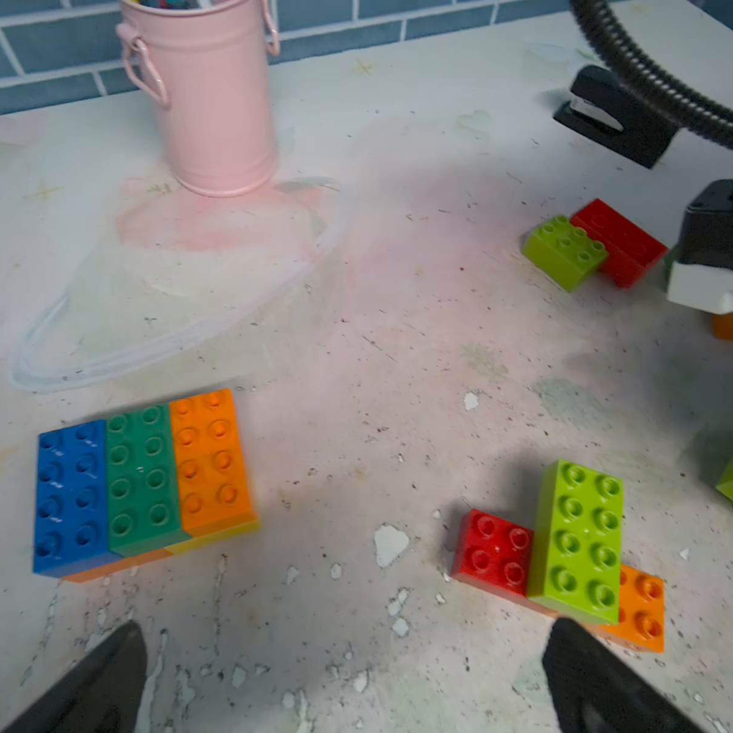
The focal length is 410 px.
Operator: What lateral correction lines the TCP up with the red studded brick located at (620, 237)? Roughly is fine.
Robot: 20 centimeters to the right
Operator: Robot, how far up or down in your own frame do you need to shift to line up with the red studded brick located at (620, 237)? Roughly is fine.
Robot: 5 centimeters up
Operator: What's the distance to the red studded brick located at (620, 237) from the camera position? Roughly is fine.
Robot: 30 centimeters
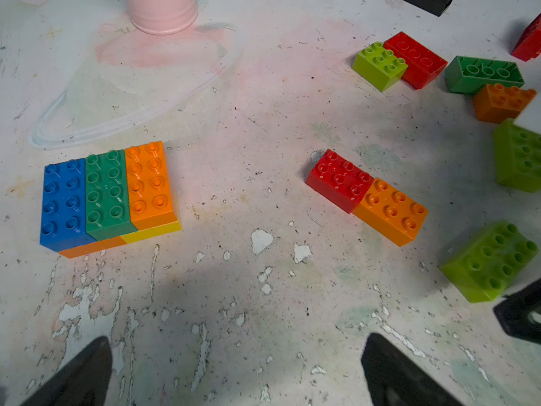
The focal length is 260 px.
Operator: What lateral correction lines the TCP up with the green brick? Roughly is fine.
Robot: 27 centimeters to the right
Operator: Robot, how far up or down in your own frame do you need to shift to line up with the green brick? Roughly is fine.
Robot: 7 centimeters up
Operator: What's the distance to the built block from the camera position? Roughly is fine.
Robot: 20 centimeters
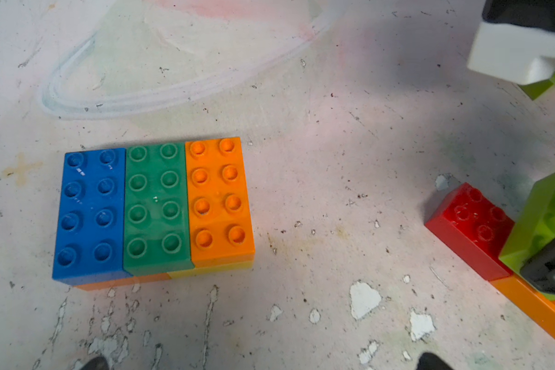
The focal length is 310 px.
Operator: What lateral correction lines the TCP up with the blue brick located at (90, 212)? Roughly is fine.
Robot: 9 centimeters to the left
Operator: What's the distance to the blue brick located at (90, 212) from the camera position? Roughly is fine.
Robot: 16 centimeters
